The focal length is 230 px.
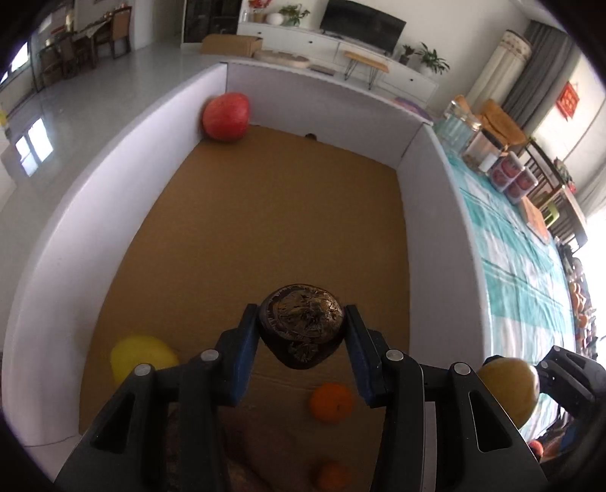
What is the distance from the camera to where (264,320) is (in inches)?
4.00

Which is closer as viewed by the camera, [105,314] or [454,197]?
[105,314]

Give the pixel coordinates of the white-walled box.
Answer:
[49, 235]

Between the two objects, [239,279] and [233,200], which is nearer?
[239,279]

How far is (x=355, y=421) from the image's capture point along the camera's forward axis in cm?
15.6

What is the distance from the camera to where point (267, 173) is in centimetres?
26.5

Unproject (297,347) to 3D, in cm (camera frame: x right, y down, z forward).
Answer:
(-0.1, 4.3, 9.6)

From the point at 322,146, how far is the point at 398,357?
30.9 cm

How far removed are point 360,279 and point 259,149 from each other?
0.205 metres

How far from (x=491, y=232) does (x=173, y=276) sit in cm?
52.8

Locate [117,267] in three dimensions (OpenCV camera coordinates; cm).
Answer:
(-16.9, 1.5, 16.8)

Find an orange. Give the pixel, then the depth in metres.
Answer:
(331, 402), 0.140 metres

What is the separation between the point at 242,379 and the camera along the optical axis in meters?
0.073

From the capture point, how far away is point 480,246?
0.317 metres

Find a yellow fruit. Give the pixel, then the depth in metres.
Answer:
(142,356), 0.113 metres

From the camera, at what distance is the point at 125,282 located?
0.542ft

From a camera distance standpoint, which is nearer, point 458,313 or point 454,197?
point 458,313

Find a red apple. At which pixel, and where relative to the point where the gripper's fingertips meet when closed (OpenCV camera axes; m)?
[226,117], offset (-0.087, -0.194, 0.107)

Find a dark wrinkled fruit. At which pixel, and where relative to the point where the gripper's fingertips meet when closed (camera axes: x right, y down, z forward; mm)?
(303, 326), offset (2, -2, -33)

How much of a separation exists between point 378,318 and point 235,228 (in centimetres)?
16.3

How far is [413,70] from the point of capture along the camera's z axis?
176.6 centimetres

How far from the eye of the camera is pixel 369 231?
258mm
